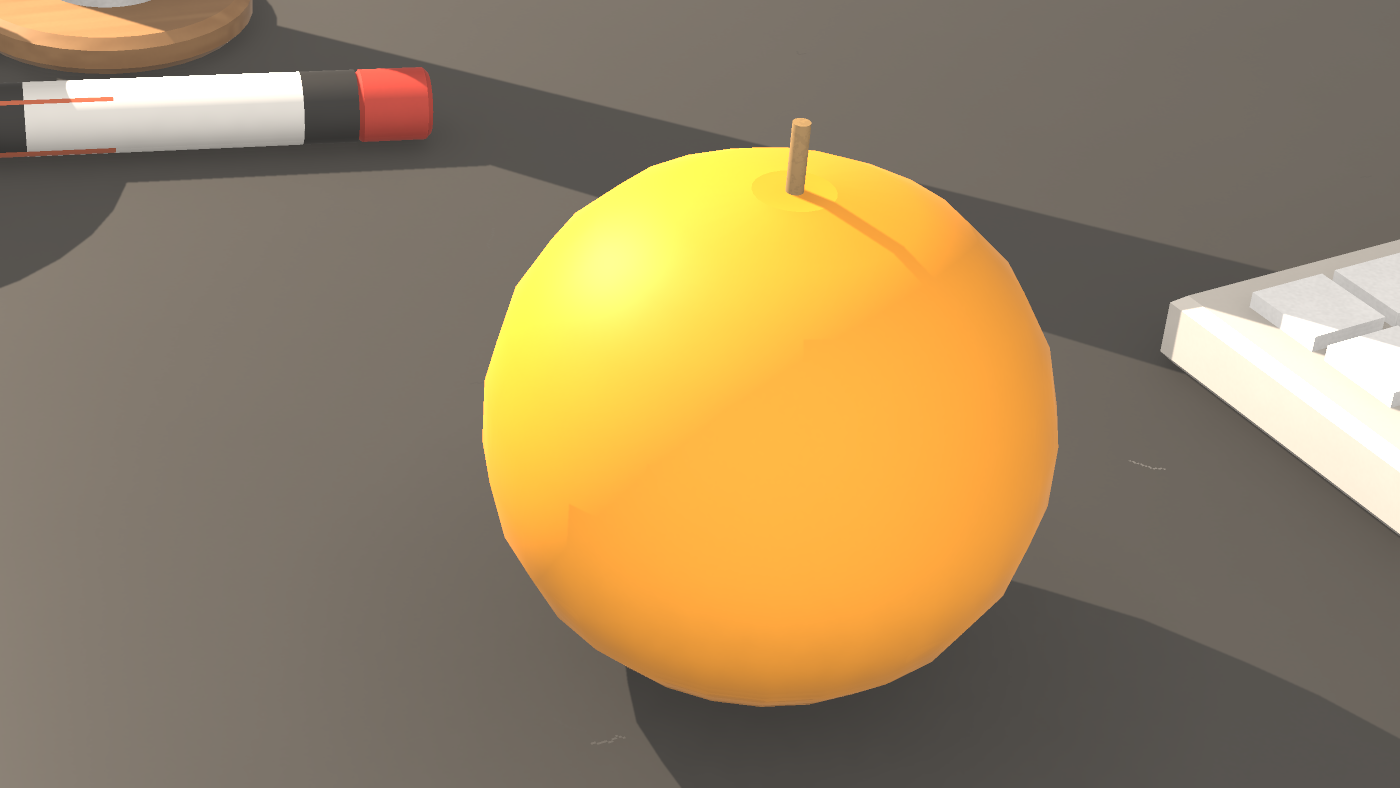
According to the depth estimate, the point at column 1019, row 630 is 39.4 cm from the camera.
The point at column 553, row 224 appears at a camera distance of 48.8 cm.
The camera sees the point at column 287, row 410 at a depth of 42.9 cm.
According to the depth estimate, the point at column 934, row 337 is 33.7 cm from the camera.
